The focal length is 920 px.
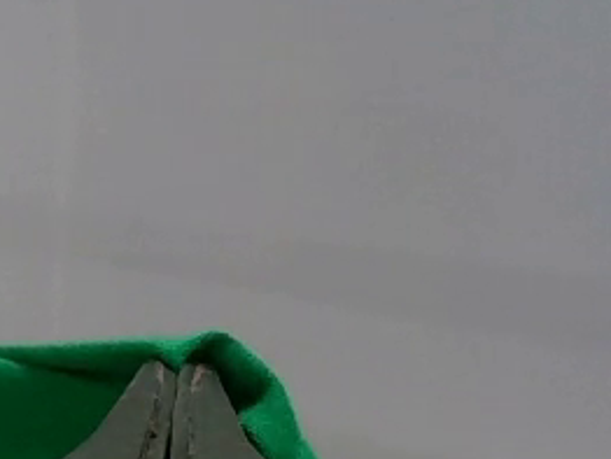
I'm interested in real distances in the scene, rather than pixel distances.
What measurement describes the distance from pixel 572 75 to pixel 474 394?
10.37 inches

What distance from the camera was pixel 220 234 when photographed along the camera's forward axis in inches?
32.31

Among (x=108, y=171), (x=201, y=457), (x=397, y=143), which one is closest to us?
(x=201, y=457)

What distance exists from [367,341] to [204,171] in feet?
0.684

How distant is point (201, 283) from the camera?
83.2 cm

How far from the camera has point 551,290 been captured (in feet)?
2.404

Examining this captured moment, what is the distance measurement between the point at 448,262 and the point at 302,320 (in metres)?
0.139

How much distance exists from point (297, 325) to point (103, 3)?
0.342 meters

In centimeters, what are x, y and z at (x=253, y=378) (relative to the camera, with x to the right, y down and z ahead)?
(-0.9, 2.4, 14.6)

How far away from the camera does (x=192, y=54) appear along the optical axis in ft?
2.657

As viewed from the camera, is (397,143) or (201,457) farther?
(397,143)

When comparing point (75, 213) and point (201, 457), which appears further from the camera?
point (75, 213)

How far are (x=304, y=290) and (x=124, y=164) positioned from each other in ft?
0.679

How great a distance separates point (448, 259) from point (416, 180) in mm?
70

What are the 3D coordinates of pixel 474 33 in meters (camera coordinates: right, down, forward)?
(0.129, -0.151, 0.730)

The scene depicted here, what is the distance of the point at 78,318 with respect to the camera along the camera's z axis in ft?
2.893

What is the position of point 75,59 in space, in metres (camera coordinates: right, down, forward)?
(-0.216, -0.159, 0.849)

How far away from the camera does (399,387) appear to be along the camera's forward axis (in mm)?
783

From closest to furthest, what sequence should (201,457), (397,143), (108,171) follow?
(201,457)
(397,143)
(108,171)

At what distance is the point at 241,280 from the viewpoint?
32.28 inches

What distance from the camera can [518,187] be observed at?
2.401 ft

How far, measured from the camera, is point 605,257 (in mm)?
717
